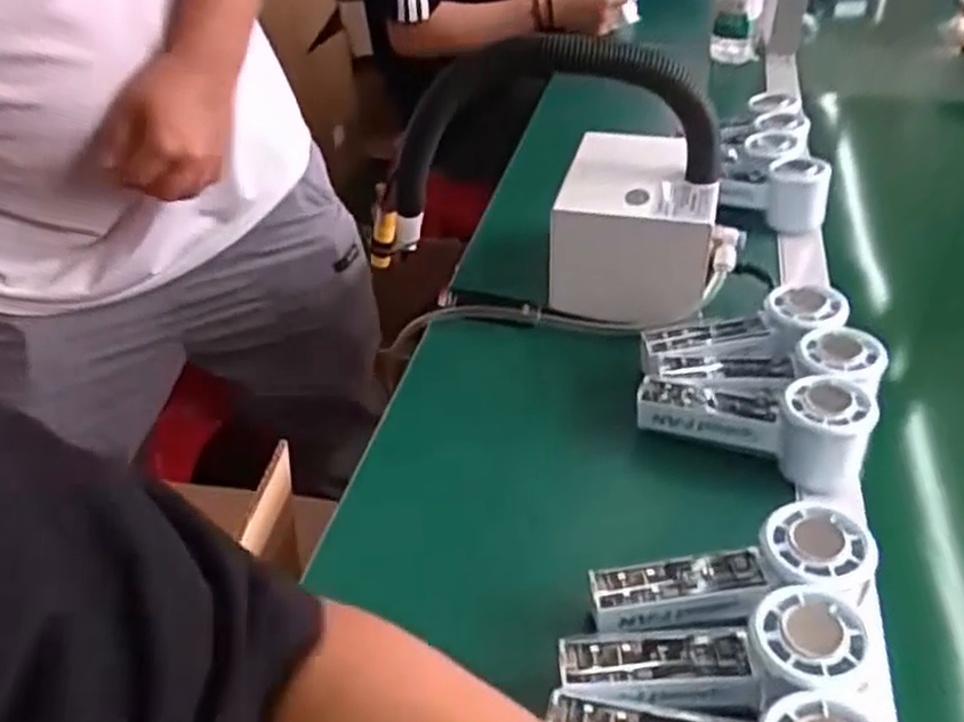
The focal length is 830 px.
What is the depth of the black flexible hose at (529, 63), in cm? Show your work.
Edges: (395, 171), (719, 134)
Physical size ~ 27.0 cm
Size in pixels = sqrt((719 - 395)**2 + (171 - 134)**2) = 326 px
Depth = focal length * physical size / size in pixels = 830 * 27.0 / 326 = 68.7 cm
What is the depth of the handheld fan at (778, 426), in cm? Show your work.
Edges: (643, 379), (865, 454)
Physical size ~ 16.0 cm
Size in pixels = sqrt((865 - 643)**2 + (454 - 379)**2) = 234 px
Depth = focal length * physical size / size in pixels = 830 * 16.0 / 234 = 56.8 cm
